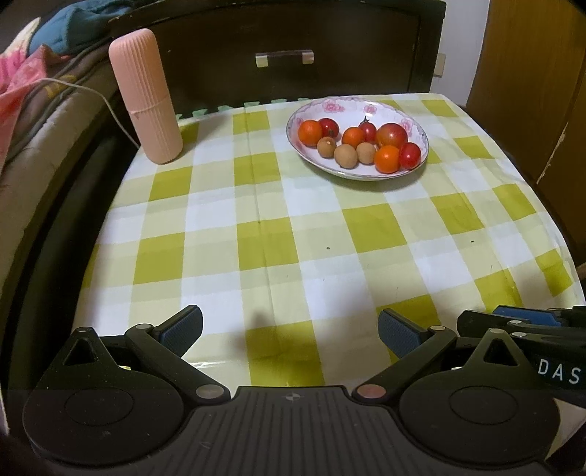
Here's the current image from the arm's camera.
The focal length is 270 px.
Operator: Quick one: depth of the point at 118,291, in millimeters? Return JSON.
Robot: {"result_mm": 232}
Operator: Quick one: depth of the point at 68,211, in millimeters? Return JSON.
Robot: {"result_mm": 240}
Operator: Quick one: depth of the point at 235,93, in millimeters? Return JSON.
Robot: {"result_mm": 404}
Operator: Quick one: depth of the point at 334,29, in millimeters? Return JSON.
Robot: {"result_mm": 323}
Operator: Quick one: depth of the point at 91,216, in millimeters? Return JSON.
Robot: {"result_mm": 278}
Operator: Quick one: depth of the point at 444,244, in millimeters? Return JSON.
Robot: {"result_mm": 257}
